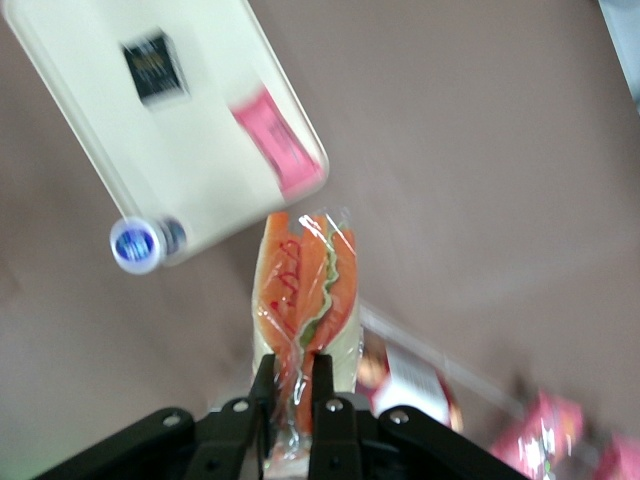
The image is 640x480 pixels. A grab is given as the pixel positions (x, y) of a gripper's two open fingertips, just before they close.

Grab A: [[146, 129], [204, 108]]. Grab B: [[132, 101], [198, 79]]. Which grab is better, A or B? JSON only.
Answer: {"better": "B", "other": "misses"}

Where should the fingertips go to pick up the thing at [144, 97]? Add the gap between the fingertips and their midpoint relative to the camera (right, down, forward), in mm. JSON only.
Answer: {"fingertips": [[130, 84], [189, 63]], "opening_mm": 79, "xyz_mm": [-201, -203, 467]}

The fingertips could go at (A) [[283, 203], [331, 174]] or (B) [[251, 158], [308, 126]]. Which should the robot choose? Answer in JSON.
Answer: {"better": "B", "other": "slips"}

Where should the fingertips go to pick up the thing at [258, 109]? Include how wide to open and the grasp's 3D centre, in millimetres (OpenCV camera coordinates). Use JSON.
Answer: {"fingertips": [[256, 158], [304, 128]], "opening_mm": 69, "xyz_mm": [-54, -119, 473]}

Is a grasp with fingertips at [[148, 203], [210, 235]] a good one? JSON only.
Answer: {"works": false, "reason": "slips"}

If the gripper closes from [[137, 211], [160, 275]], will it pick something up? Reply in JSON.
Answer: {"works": true}

